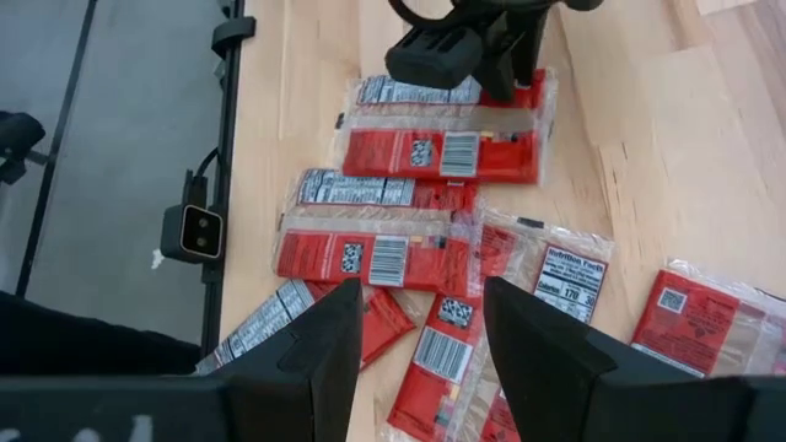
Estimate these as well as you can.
What's the barcode at pixel <388, 255>'s width in mm? Answer: About 26 mm
Give me the longest visible dimension of the barcode at pixel <388, 255>. (Unit: mm) Answer: About 37 mm
How far is the barcode at pixel <388, 255> away from the red popcorn bag at pixel <710, 323> in mm? Answer: About 208 mm
